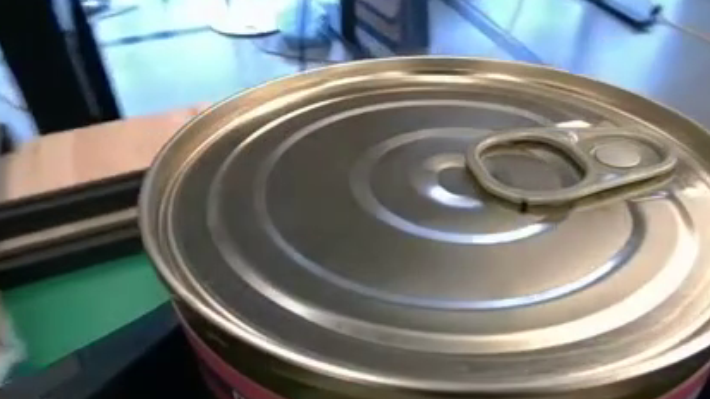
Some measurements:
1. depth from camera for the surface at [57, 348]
Approx. 0.350 m
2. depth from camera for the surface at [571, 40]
Approx. 2.419 m
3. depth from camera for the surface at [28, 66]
Approx. 0.661 m
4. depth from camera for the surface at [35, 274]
Approx. 0.392 m
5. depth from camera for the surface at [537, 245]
Approx. 0.074 m
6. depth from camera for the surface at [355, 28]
Approx. 2.467 m
